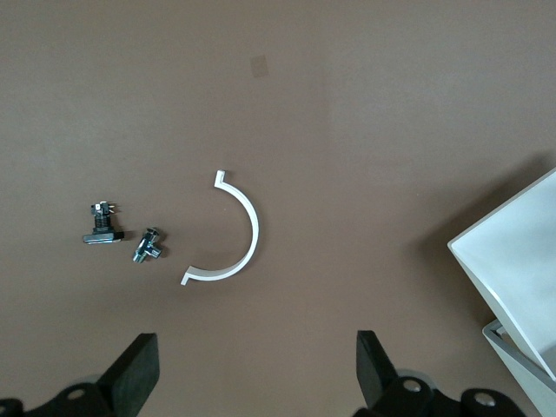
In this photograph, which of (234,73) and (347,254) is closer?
(234,73)

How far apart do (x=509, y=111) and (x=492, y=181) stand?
108 mm

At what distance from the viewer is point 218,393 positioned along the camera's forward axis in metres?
0.598

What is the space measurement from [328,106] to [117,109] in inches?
12.82

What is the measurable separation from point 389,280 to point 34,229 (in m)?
0.594

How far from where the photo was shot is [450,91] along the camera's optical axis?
0.508 m

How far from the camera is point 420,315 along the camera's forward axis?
57.0cm

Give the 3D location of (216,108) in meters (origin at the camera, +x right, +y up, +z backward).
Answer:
(-0.098, 0.160, -0.516)

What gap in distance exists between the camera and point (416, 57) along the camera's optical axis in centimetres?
50.0

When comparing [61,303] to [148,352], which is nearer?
[148,352]

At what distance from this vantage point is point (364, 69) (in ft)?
1.654

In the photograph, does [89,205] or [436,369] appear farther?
[436,369]

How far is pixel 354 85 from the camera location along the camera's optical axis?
0.508 meters

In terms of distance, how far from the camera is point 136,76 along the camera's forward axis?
1.669 ft

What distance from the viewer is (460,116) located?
20.25 inches

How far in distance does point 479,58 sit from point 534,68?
0.085 m

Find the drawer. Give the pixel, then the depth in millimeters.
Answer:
[522, 252], 511 millimeters

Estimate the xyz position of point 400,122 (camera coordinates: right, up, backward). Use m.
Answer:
(0.184, 0.139, -0.517)
